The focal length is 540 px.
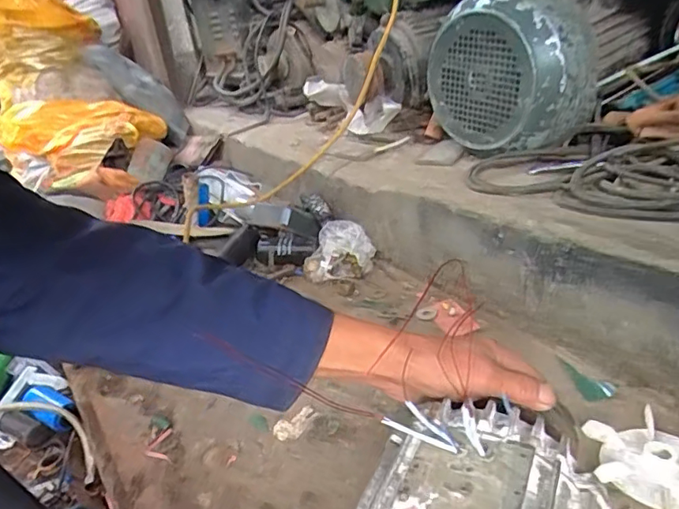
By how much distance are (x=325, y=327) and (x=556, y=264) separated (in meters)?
0.35

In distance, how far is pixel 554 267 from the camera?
2.118 ft

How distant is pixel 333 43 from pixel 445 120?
66.8 centimetres

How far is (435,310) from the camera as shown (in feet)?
2.77

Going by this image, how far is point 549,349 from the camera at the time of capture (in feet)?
2.31

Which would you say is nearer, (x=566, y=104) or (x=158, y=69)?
(x=566, y=104)

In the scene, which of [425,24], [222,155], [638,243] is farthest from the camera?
[222,155]

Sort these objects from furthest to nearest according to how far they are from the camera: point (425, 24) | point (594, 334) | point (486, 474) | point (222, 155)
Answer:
point (222, 155) > point (425, 24) > point (594, 334) > point (486, 474)

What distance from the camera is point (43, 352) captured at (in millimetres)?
328

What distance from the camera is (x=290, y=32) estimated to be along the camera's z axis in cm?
156.3

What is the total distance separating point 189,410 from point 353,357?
397mm

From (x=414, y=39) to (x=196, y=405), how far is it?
2.730 ft

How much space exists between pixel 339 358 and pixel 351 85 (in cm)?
94.3

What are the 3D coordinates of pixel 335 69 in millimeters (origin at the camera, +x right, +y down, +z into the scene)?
(-11, -470, 1379)

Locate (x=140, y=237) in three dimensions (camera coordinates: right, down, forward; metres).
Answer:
(-0.137, -0.011, 0.373)

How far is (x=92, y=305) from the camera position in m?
0.33

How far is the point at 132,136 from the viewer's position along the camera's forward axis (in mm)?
1490

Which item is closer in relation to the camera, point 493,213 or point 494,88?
point 493,213

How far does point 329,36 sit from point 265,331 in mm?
1281

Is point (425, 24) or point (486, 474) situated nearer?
point (486, 474)

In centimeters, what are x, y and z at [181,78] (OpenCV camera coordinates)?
(-58.8, -65.7, 202.1)

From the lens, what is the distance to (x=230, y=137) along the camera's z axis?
1.45m

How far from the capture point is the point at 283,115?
5.051 ft
